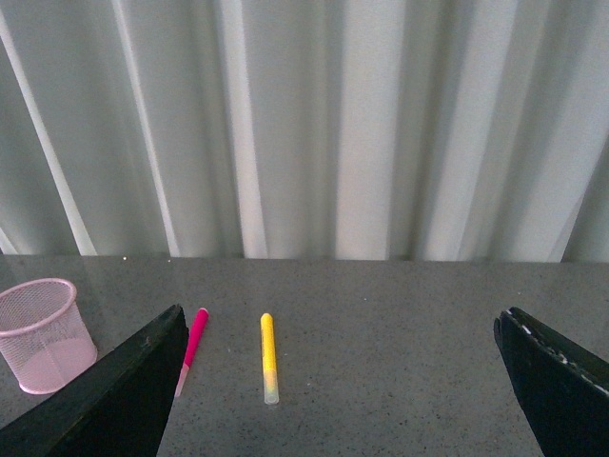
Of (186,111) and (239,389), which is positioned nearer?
(239,389)

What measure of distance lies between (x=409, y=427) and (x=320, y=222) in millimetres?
363

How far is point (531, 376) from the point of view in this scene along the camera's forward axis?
8.5cm

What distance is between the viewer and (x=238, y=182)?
605 millimetres

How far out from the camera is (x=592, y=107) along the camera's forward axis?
0.51 metres

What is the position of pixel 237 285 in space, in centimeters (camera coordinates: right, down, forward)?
(-10.5, 8.1, 59.3)

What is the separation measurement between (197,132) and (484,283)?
1.671ft

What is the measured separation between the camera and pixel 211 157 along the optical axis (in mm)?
624

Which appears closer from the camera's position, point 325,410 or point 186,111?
point 325,410

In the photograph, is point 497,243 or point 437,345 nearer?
point 437,345

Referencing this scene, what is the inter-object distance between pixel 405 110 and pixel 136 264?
50.7 cm

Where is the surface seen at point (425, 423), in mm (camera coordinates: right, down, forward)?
(122, 192, 381)

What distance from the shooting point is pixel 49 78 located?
1.704 feet

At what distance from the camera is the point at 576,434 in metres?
0.07

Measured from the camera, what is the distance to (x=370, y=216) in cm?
61.5

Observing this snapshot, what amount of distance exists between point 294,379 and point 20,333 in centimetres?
28.0

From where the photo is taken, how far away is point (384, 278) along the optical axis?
605 mm

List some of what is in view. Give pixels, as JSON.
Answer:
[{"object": "pink pen", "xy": [192, 344]}]
